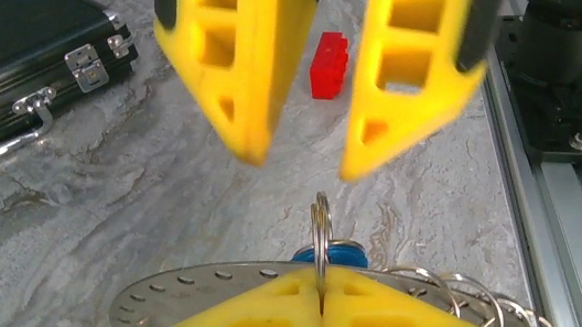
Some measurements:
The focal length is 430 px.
- If the black case @ (32, 36) were pushed to the left in the image, would it end up nearer the photo's centre?
- No
- If this photo were placed immediately to the right of another photo, would the black case @ (32, 36) be closer to the join than to this photo's outer edge?
- Yes
